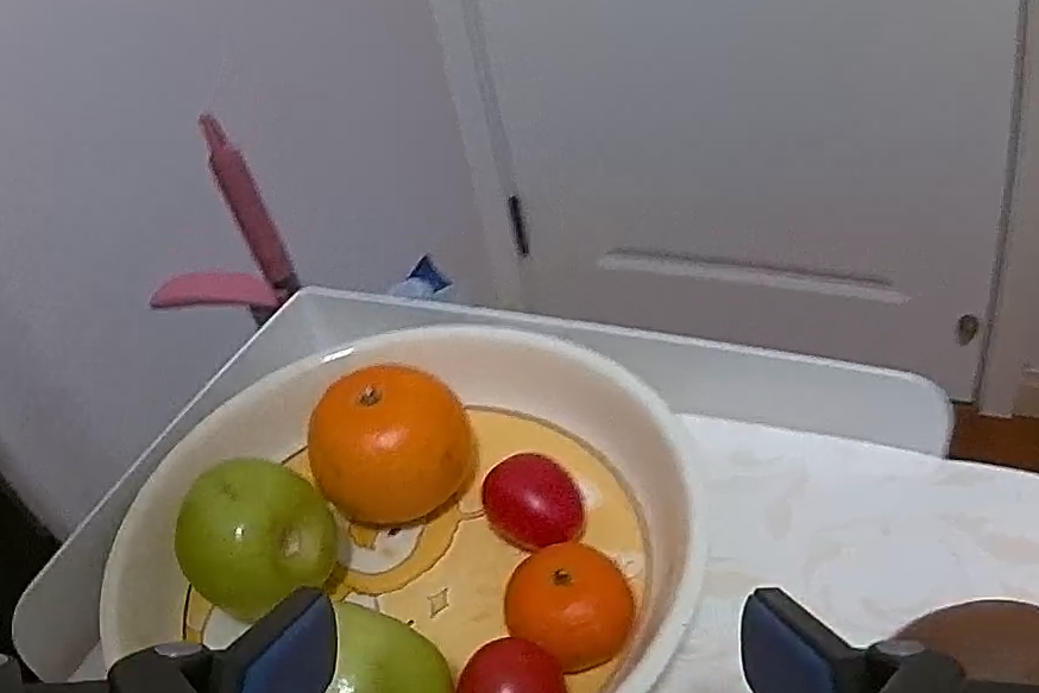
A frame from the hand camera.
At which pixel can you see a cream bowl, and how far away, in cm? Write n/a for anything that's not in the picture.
(667, 496), 28.3 cm
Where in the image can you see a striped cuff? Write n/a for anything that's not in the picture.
n/a
